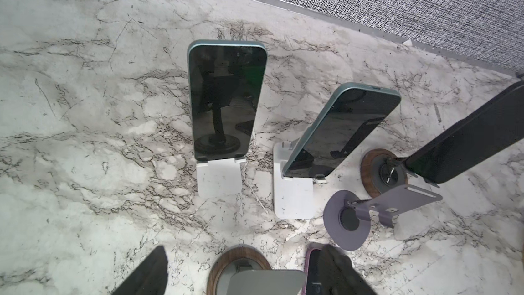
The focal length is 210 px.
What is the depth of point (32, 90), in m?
0.293
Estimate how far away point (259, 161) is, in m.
0.336
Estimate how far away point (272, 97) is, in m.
0.370
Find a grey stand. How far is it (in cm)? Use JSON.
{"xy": [262, 293], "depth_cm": 19.2}
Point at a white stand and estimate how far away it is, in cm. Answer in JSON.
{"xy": [218, 173], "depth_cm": 30.9}
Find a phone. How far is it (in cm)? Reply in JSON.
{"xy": [360, 104], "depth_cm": 19.8}
